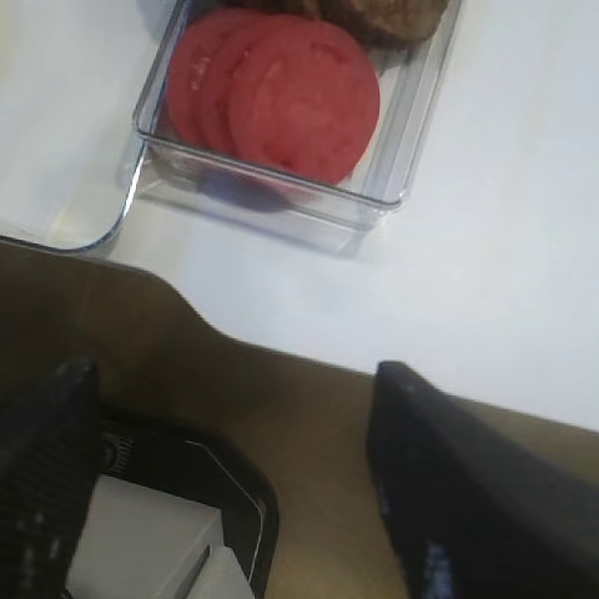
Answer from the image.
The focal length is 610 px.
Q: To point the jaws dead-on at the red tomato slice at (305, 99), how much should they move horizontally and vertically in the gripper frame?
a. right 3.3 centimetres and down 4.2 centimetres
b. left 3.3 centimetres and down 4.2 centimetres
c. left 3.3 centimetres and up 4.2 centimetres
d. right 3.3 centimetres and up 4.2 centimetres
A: d
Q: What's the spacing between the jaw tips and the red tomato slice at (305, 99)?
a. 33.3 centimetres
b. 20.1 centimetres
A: b
